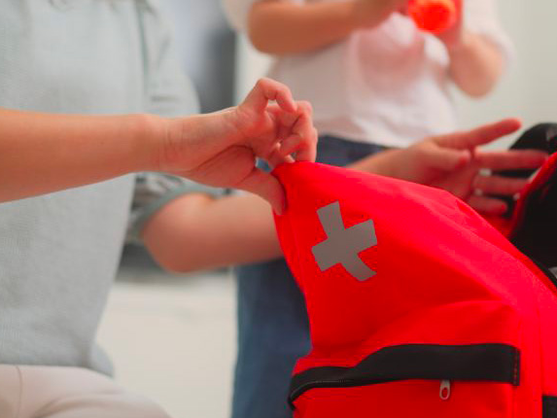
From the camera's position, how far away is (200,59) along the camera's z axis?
2.41 m

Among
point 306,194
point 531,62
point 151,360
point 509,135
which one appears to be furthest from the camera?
point 531,62

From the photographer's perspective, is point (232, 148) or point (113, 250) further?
point (113, 250)

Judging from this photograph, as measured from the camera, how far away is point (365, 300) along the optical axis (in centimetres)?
65

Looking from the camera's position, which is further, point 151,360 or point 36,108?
point 151,360

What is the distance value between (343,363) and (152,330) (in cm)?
159

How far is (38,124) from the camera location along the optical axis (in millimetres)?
644

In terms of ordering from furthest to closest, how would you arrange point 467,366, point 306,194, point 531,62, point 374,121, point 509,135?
1. point 531,62
2. point 374,121
3. point 509,135
4. point 306,194
5. point 467,366

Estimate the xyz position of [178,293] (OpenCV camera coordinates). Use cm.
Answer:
(-25, 21, 223)

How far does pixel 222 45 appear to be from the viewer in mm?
2439

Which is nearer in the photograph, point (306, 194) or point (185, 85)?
point (306, 194)

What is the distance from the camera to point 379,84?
1065mm

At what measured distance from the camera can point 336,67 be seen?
106 cm

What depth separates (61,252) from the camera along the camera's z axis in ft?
2.80

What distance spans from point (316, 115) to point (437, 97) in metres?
0.17

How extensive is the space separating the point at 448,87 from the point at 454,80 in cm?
2

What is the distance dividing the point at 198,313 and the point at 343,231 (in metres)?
1.63

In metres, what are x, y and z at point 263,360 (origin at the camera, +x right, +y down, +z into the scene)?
(-0.02, 0.17, 1.01)

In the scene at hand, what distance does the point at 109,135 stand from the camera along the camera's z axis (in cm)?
65

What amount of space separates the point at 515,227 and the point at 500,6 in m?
2.33

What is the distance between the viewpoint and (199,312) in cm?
225

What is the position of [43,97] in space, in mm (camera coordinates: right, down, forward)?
(-227, -108, 853)

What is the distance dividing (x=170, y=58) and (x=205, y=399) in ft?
4.40
